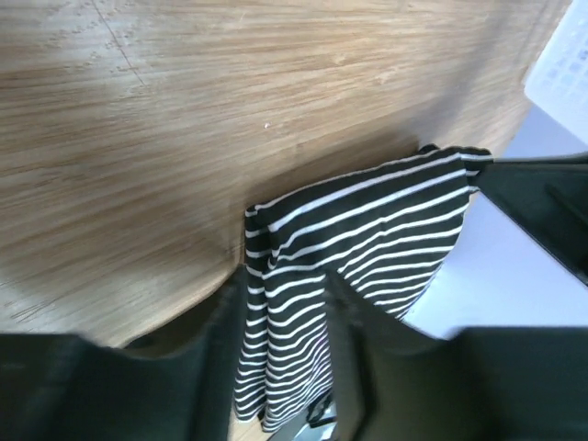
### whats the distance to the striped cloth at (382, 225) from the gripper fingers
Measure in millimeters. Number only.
54

